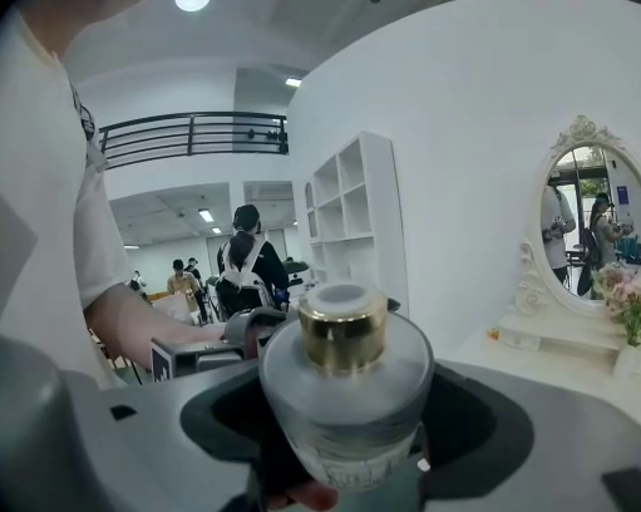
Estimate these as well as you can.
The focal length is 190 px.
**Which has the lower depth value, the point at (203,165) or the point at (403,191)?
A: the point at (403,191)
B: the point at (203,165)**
A

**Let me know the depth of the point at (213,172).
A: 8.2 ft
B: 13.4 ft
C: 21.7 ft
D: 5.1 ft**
A

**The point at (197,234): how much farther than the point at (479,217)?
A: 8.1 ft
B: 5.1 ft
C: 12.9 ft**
C

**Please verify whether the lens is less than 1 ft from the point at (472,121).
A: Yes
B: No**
B

